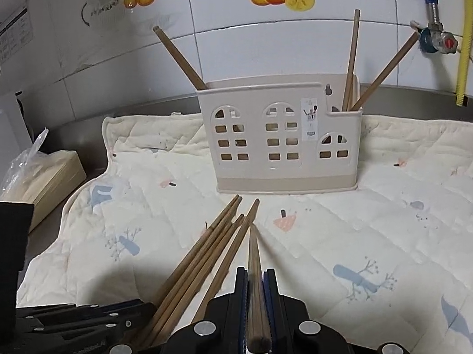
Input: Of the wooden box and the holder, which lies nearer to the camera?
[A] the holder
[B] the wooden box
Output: [A] the holder
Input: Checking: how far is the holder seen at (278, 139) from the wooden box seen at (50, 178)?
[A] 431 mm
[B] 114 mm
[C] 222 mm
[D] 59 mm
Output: [A] 431 mm
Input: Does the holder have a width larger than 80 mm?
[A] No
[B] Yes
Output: [B] Yes
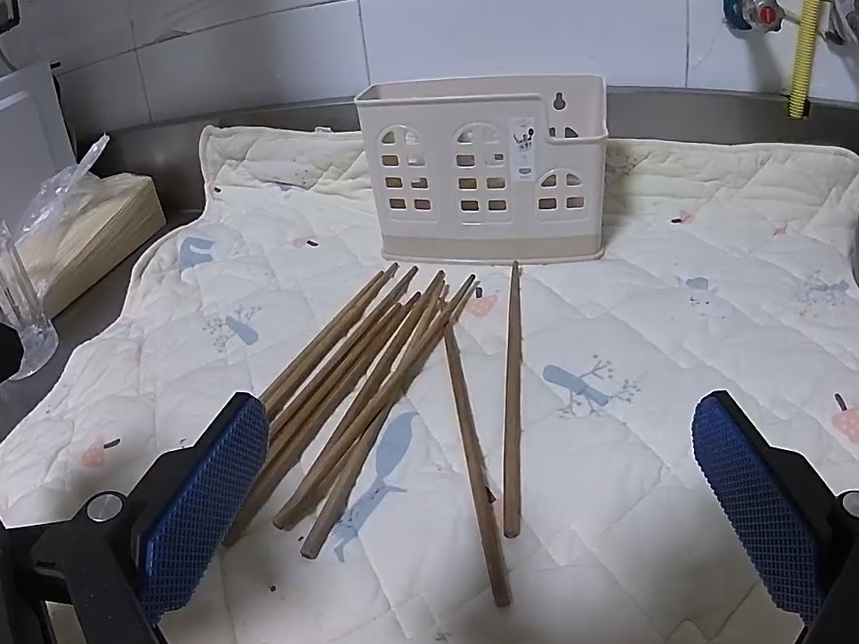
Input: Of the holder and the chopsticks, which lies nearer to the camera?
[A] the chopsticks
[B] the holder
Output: [A] the chopsticks
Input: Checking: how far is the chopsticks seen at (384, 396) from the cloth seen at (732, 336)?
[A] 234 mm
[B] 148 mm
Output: [A] 234 mm
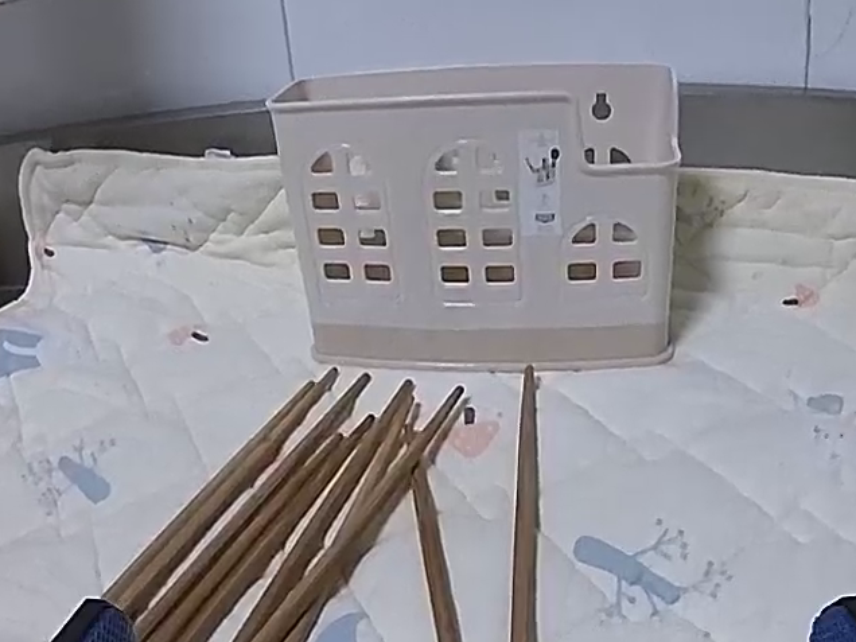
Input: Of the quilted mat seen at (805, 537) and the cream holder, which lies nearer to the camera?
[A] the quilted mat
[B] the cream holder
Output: [A] the quilted mat
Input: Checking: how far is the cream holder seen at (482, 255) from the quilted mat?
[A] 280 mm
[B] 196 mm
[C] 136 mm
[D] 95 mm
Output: [B] 196 mm
